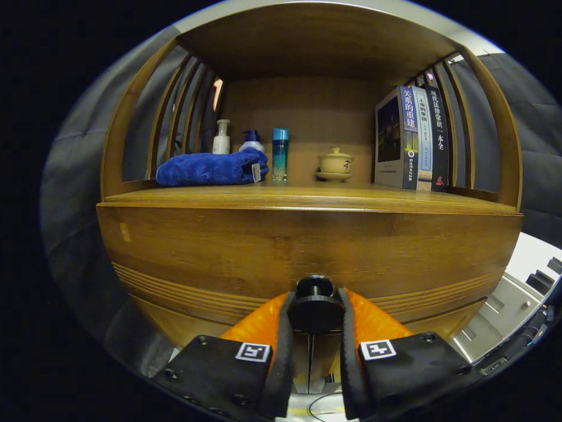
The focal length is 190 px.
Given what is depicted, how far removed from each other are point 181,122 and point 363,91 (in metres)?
0.504

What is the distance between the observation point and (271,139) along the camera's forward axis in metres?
0.499

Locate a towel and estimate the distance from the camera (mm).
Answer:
(211, 168), 270 mm

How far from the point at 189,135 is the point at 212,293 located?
0.391 m

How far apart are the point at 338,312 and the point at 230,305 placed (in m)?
0.106

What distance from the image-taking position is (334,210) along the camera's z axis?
0.130 m

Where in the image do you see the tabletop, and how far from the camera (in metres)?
(311, 196), 0.147 metres

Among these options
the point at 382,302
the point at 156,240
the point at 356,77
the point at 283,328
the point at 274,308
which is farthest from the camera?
the point at 356,77

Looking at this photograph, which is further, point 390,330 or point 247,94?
point 247,94

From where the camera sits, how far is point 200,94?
361 mm

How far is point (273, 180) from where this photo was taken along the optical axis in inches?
18.83

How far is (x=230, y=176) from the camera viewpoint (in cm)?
27.0

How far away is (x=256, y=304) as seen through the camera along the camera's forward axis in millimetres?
153

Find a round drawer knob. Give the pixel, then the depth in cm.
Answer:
[315,305], 10.4 cm

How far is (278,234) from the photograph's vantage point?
0.468 ft

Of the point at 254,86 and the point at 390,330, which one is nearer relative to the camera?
the point at 390,330

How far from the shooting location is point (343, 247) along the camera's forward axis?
138mm

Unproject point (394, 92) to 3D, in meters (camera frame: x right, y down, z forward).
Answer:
(0.221, -0.297, 0.275)

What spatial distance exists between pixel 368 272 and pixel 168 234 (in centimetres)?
18.3

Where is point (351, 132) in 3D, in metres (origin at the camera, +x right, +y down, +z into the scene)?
(0.185, -0.254, 0.464)
